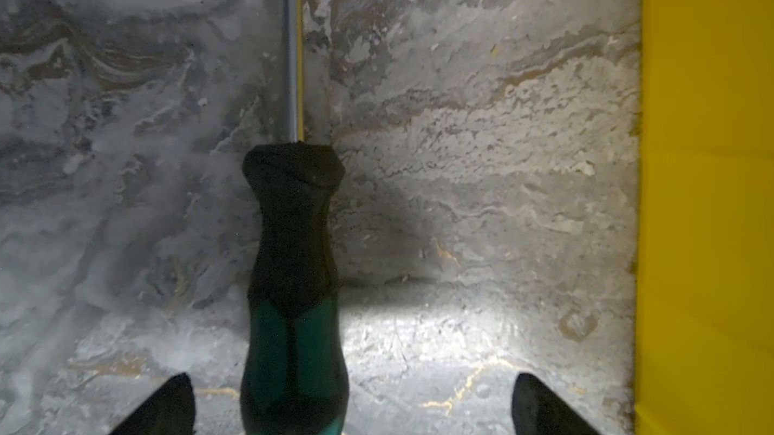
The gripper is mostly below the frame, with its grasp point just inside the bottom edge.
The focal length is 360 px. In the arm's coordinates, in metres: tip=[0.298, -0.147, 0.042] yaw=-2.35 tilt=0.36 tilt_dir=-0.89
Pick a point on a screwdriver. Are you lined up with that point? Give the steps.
Screwdriver: pixel (293, 324)
Where the gripper would land: (352, 371)
Error right in the picture ≈ -0.016 m
Error up in the picture ≈ 0.018 m
Picture right, in the arm's axes = (cos(yaw), sin(yaw)) = (cos(-2.35), sin(-2.35)) = (-0.703, -0.711)
Picture up, in the arm's axes = (-sin(yaw), cos(yaw)) = (0.711, -0.703)
Move = error right · picture right + error up · picture up = -0.016 · (-0.703, -0.711) + 0.018 · (0.711, -0.703) = (0.024, -0.001) m
Target = tip + move = (0.298, -0.147) + (0.024, -0.001) = (0.322, -0.148) m
Distance to move = √(0.024² + (-0.001)²) = 0.024 m
Lined up (within 0.02 m)? 0.024 ≥ 0.02, so no
